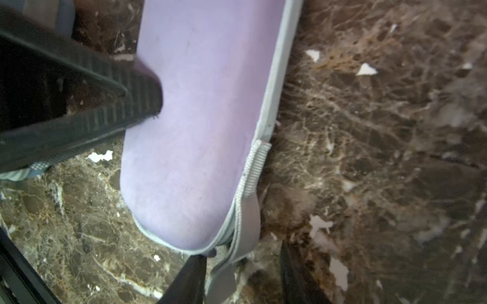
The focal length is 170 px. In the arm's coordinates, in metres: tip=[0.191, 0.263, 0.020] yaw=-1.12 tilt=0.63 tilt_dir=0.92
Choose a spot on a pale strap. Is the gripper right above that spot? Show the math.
Pale strap: pixel (222, 285)
Where the gripper would land: (242, 253)
Error right in the picture: about -0.010 m
Error up in the picture: about -0.015 m
Picture right, in the arm's axes = (cos(yaw), sin(yaw)) = (cos(-1.12), sin(-1.12)) = (0.436, -0.900)
Picture up, in the arm's axes = (-sin(yaw), cos(yaw)) = (0.900, 0.436)
Move = error right * picture right + error up * picture up = -0.010 * (0.436, -0.900) + (-0.015) * (0.900, 0.436) = (-0.018, 0.002) m
New position = tip + move = (0.191, 0.263) + (-0.018, 0.002) = (0.173, 0.265) m
Length of the move = sqrt((-0.018)^2 + 0.002^2) = 0.018 m
Lined up (within 0.02 m)? 0.018 < 0.02, so yes
